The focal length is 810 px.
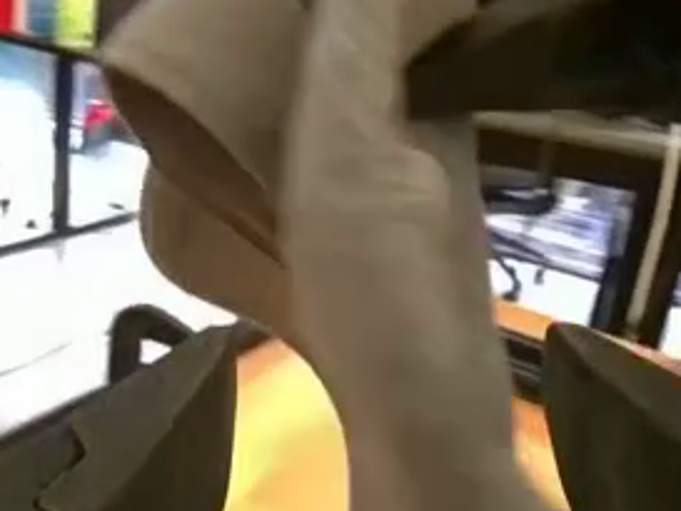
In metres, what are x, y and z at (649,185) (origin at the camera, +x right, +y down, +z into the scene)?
(0.355, -0.081, 0.933)

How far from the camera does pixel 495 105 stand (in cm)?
19.1

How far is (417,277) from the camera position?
17.0cm

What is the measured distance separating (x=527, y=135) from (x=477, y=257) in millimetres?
798

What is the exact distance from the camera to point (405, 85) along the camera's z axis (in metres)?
0.176

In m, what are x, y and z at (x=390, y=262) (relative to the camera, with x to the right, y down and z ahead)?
(0.010, 0.001, 0.168)

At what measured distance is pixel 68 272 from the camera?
2786mm

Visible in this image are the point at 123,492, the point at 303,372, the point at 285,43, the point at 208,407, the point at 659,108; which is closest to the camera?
the point at 123,492

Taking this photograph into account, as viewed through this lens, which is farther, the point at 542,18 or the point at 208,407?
the point at 542,18

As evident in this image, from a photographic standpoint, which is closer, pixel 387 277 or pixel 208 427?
pixel 208 427

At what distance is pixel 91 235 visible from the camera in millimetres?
3140

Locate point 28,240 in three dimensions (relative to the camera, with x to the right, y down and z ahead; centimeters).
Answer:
(-116.1, -5.7, 297.1)

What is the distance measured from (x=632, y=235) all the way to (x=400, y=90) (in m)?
0.865

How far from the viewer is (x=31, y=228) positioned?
3.062 m

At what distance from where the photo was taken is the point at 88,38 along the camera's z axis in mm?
2368

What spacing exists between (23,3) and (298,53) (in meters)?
2.522

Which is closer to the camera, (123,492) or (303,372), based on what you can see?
(123,492)

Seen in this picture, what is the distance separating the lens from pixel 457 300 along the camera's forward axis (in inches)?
6.93

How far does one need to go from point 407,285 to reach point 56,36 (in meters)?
2.460

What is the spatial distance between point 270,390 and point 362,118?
433mm

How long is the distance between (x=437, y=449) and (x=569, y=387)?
82mm

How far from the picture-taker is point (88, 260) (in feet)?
9.615

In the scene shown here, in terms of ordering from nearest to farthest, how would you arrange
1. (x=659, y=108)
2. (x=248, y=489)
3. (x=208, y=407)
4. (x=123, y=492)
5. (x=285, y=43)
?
(x=123, y=492), (x=208, y=407), (x=285, y=43), (x=659, y=108), (x=248, y=489)
